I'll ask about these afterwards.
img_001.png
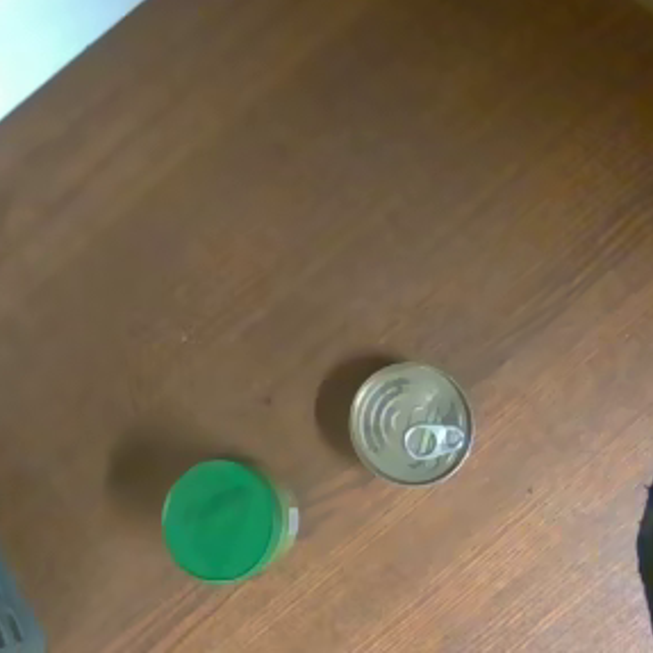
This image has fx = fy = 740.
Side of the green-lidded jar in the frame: left.
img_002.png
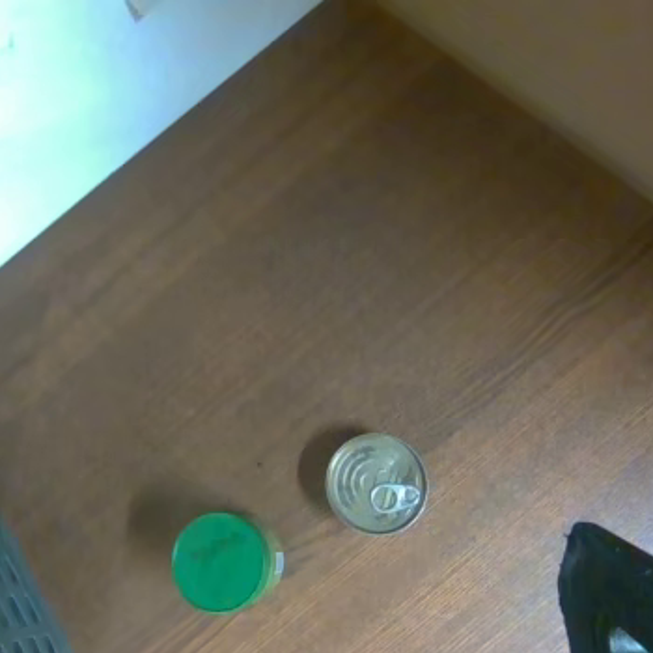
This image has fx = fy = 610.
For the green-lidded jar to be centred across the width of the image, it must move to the right.
